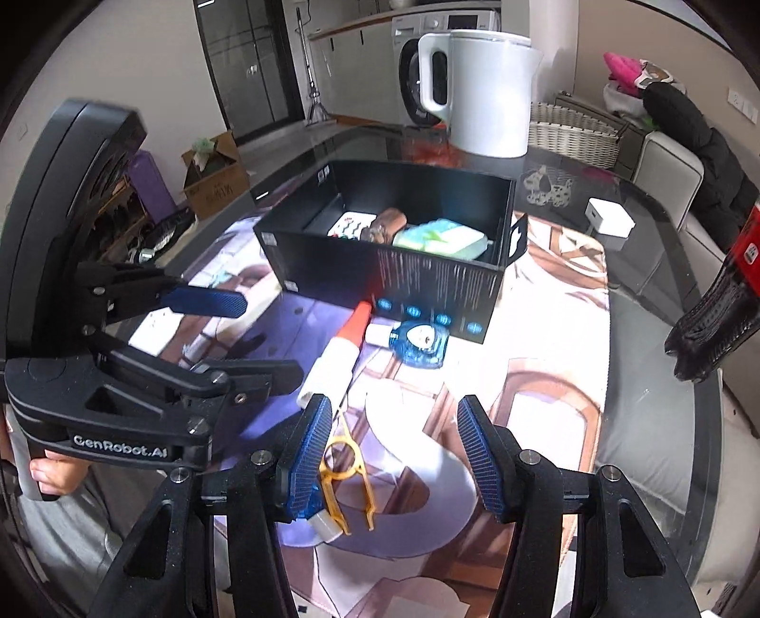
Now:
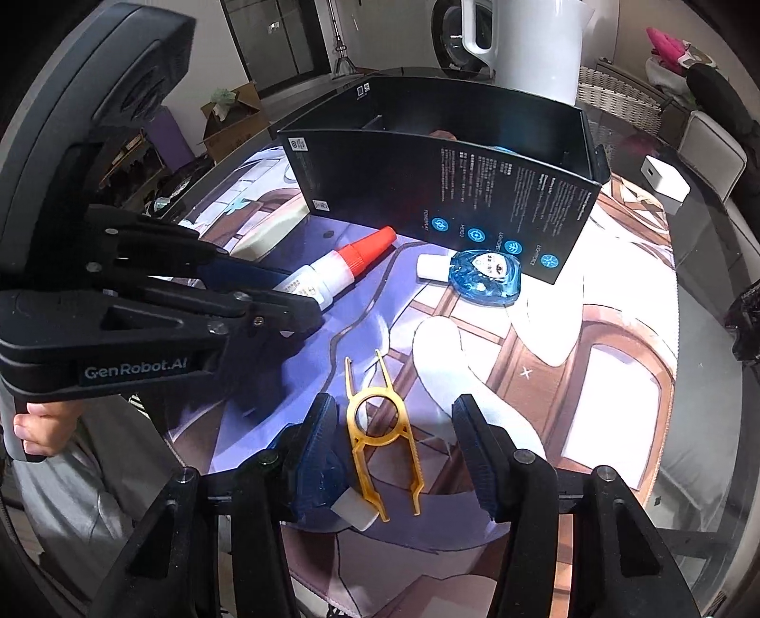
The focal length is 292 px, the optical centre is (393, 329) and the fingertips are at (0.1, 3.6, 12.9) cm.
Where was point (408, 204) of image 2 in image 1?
[359, 288]
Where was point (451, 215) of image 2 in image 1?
[392, 297]
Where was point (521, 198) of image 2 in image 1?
[442, 284]
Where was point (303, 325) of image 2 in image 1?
[285, 390]
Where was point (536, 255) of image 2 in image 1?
[463, 324]
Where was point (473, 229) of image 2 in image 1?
[411, 306]
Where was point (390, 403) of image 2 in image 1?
[349, 448]
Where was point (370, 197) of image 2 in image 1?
[330, 282]
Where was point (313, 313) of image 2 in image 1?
[292, 378]
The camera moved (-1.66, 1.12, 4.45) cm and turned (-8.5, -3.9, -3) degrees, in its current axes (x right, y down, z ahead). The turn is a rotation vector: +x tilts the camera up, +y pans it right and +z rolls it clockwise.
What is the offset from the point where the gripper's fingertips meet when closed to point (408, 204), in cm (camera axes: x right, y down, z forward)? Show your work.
Match in image 1: (359, 288)
Lens distortion: too large to triangulate
Depth by eye ≈ 15.3 cm
Right of the camera ≈ 0.9 cm
Down from the camera ≈ -7.0 cm
Offset = (right, down, depth) - fingertips = (0.9, -7.0, 15.3) - (0.1, 3.6, 12.9) = (0.8, -10.6, 2.4) cm
Between the fingers? no
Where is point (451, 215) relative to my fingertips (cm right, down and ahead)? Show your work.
Match in image 1: (392, 297)
Lens distortion: too large to triangulate
Depth by eye ≈ 14.6 cm
Right of the camera ≈ 3.1 cm
Down from the camera ≈ -6.1 cm
Offset = (right, down, depth) - fingertips = (3.1, -6.1, 14.6) - (0.1, 3.6, 12.9) = (3.0, -9.7, 1.7) cm
Between the fingers? no
